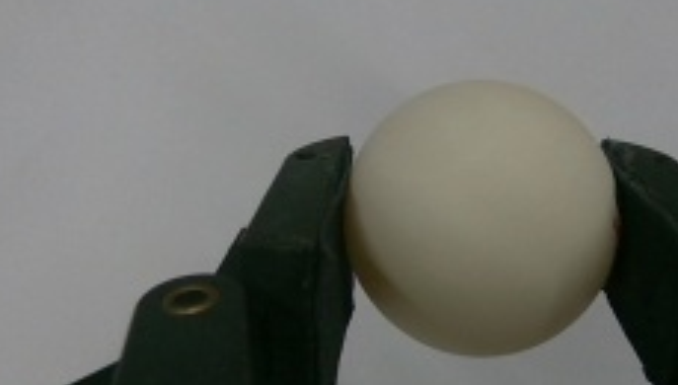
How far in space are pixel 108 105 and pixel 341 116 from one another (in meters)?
0.073

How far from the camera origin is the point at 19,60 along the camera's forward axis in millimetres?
217

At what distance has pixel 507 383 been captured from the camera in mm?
177

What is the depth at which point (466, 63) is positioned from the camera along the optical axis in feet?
0.724

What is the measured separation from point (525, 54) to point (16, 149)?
6.58 inches

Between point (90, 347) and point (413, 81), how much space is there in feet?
0.409

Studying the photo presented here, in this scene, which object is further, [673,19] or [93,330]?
[673,19]

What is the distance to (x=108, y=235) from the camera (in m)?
0.194

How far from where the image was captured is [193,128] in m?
0.208

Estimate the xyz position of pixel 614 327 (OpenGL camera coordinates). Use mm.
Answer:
(81, -40, -183)

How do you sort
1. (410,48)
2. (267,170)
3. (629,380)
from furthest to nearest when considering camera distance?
(410,48) → (267,170) → (629,380)

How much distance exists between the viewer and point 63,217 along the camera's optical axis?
19.6 centimetres

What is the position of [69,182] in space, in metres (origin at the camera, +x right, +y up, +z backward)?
(-0.078, 0.003, -0.200)

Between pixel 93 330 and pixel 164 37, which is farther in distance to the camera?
pixel 164 37

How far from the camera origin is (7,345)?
0.181 meters

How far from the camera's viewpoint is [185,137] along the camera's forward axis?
207 millimetres

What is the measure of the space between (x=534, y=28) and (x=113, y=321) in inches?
6.62

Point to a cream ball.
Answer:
[478,238]
